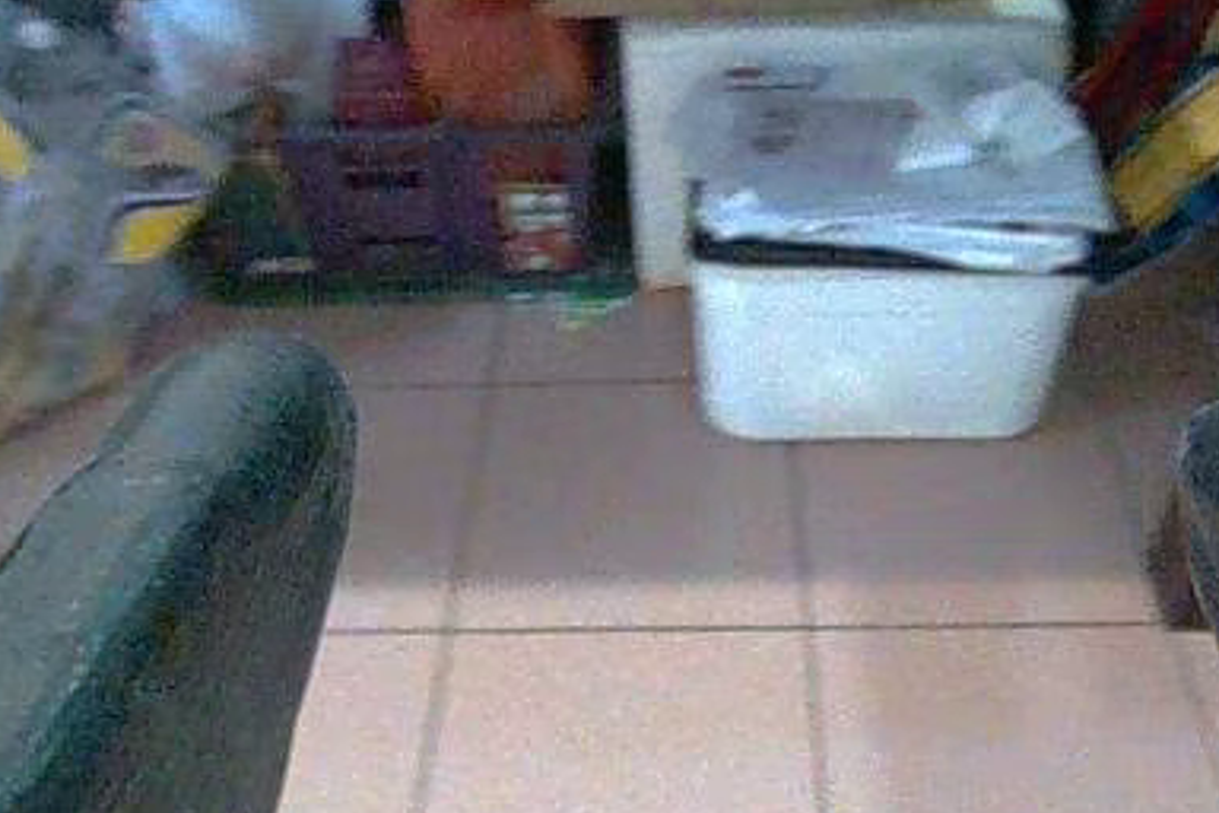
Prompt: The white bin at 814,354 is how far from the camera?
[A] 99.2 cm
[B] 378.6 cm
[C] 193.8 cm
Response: [A] 99.2 cm

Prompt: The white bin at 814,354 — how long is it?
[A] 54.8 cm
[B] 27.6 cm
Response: [B] 27.6 cm

